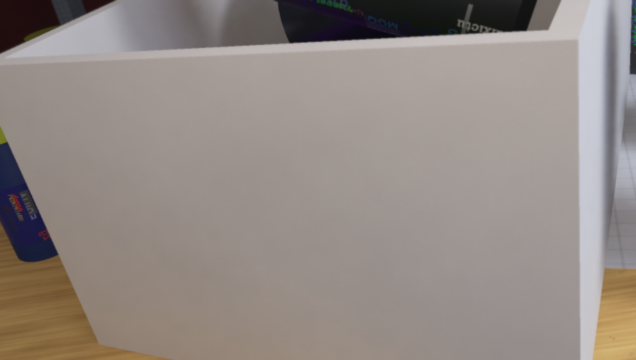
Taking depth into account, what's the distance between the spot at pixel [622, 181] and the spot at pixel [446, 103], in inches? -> 10.4 in
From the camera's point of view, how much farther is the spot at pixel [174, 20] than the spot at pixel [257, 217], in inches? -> 5.4 in
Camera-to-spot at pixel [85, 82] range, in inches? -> 11.1 in
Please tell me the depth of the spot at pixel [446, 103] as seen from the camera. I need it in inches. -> 8.6 in
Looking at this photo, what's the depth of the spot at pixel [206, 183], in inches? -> 11.1 in
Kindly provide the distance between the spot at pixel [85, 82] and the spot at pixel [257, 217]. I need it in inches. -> 3.6 in
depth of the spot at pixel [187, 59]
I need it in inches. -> 10.0 in
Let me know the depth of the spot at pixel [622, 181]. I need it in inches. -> 17.0 in
